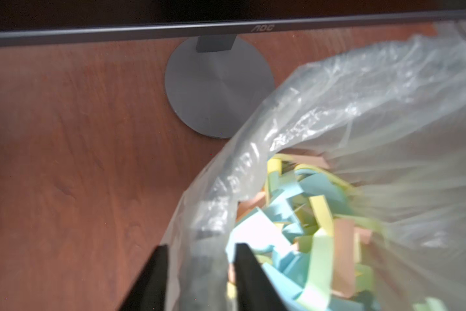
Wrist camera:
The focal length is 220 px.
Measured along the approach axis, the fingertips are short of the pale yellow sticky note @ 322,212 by 0.077 metres.
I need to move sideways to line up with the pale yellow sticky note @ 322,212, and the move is 0.104 metres to the right.
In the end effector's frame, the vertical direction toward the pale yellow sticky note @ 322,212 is down.
